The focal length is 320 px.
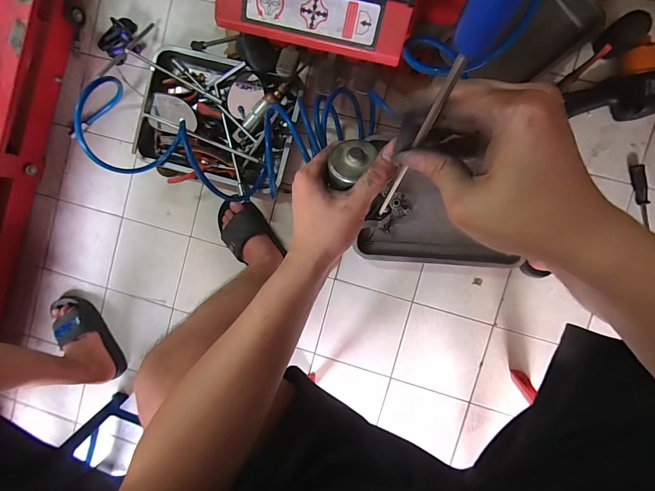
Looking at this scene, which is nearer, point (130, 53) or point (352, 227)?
point (352, 227)

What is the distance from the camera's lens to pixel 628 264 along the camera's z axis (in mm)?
169

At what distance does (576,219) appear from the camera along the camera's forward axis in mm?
168

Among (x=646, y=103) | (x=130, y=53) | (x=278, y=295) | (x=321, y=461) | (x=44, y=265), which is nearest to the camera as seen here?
(x=278, y=295)

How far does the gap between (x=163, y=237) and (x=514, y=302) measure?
93.2cm

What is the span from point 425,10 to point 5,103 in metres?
0.936

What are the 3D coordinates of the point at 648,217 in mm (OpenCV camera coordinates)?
(728, -65, 734)

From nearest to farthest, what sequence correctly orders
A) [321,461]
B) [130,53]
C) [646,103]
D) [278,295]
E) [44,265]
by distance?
[278,295], [321,461], [646,103], [130,53], [44,265]

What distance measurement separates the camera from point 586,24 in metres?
0.726

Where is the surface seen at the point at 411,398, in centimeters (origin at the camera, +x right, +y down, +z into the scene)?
(21.3, 38.8, 81.8)

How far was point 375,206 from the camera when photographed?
33.2 centimetres

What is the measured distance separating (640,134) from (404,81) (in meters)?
0.549

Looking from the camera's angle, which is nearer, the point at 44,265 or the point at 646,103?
the point at 646,103

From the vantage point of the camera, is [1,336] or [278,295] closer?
[278,295]

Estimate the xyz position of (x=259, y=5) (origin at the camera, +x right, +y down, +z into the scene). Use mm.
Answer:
(-121, -426, 573)

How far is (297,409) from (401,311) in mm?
509

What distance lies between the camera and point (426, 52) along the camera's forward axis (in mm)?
725

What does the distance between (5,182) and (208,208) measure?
0.491 m

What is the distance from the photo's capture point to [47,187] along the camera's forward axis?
0.923 meters

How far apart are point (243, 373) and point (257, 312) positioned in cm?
5.1

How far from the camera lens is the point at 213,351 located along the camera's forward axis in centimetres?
28.2

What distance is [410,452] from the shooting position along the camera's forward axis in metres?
0.384

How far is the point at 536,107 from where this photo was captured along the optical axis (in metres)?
0.157
